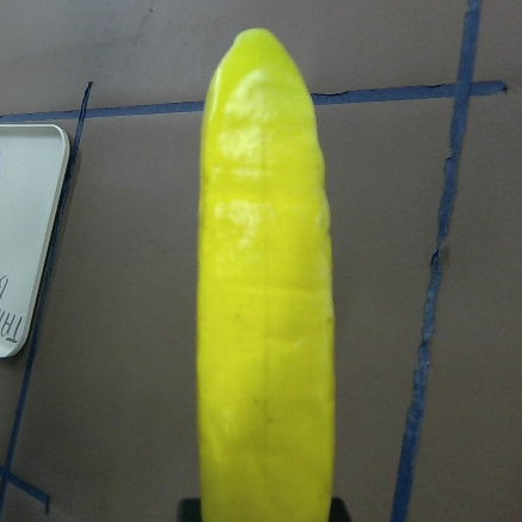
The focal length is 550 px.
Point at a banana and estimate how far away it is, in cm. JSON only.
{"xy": [265, 304], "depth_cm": 12.5}
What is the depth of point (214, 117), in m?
0.141
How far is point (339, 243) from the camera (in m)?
0.410
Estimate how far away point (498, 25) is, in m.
0.371
